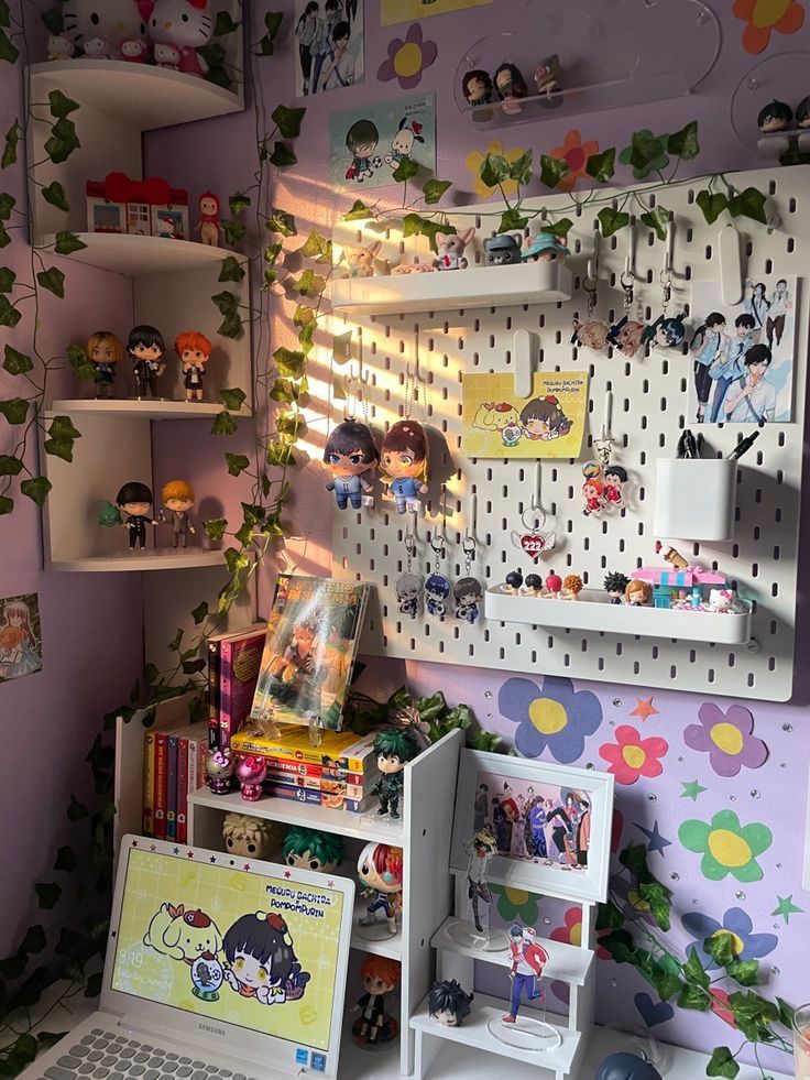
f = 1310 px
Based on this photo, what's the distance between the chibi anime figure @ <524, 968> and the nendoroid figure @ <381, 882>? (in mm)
178
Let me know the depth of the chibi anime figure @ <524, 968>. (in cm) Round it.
134
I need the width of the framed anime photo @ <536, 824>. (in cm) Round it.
19
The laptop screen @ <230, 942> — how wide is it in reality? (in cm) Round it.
26
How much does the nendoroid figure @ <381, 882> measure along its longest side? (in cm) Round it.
10
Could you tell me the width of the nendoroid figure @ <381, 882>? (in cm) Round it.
4
